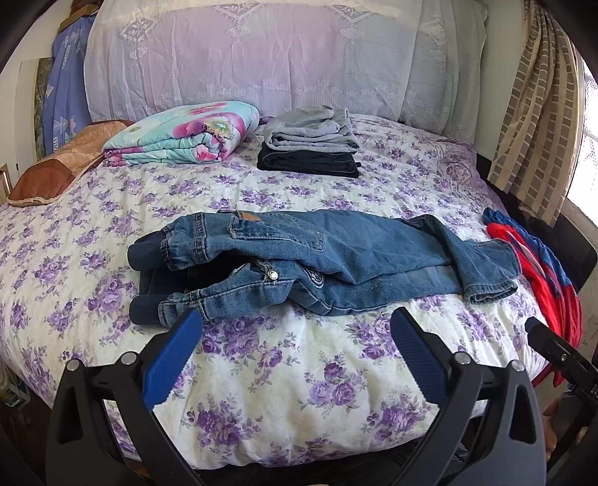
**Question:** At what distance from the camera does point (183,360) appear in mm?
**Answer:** 84 millimetres

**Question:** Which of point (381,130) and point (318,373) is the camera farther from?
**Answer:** point (381,130)

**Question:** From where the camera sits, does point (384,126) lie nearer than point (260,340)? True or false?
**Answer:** false

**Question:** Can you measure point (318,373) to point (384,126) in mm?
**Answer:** 922 millimetres

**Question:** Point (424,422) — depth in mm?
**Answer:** 150 millimetres

